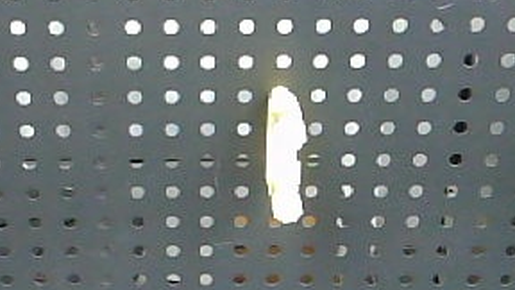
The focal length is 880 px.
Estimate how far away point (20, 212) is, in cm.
40.3
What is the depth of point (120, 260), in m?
0.41
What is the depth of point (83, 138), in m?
0.39
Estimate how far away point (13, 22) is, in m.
0.36
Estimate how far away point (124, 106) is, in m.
0.38
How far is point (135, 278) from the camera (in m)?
0.42
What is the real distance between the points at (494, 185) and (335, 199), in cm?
7.3
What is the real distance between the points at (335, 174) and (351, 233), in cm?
3.2
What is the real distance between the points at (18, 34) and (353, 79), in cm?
14.2
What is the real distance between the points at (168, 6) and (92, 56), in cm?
3.9
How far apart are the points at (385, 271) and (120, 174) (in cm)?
13.3
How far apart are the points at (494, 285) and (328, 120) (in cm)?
12.3
